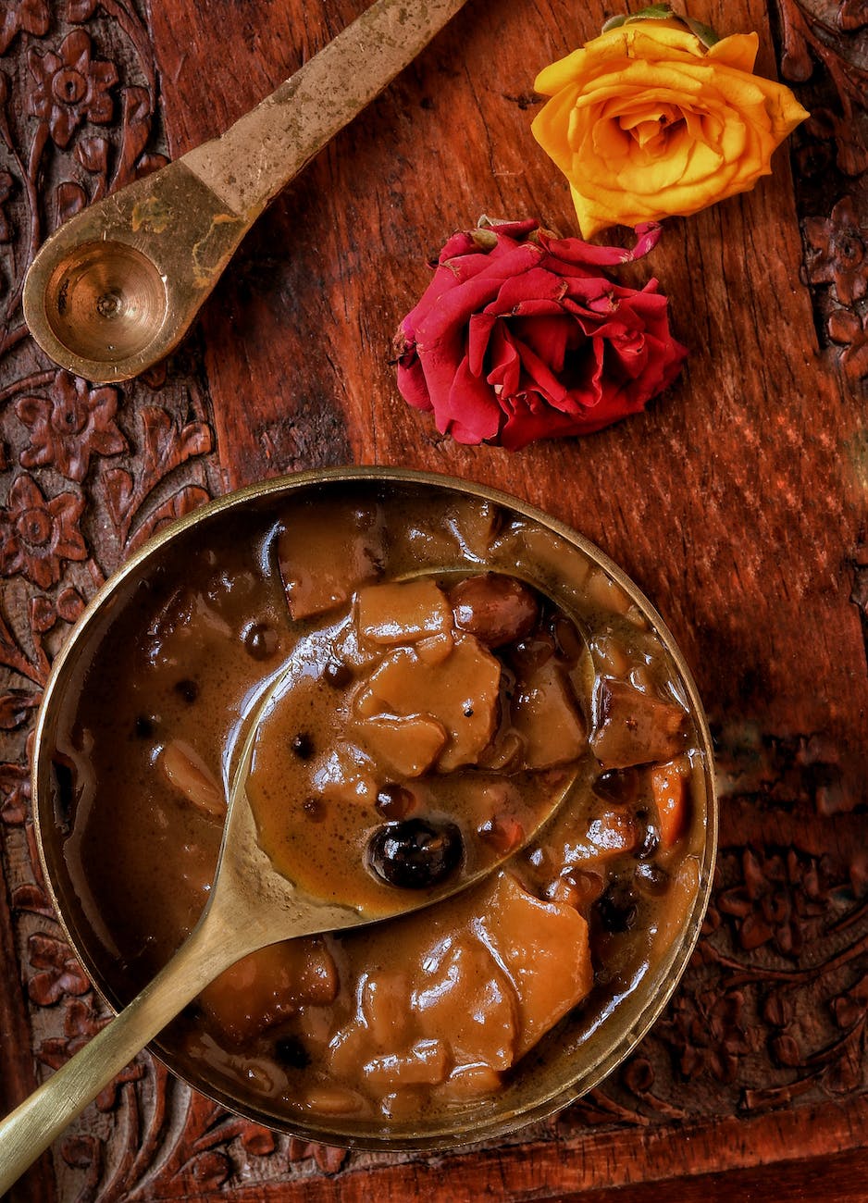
What depth does the camera see the carrot piece near 672,799 at? A rough figure will do. Use a full sentence.
=> Looking through the camera, the carrot piece near 672,799 is about 0.30 m away.
What depth would a depth sensor at the camera report for the potato chunk near 538,954? A rough figure will do. Use a full sentence.
=> The potato chunk near 538,954 lies at roughly 0.30 m from the camera.
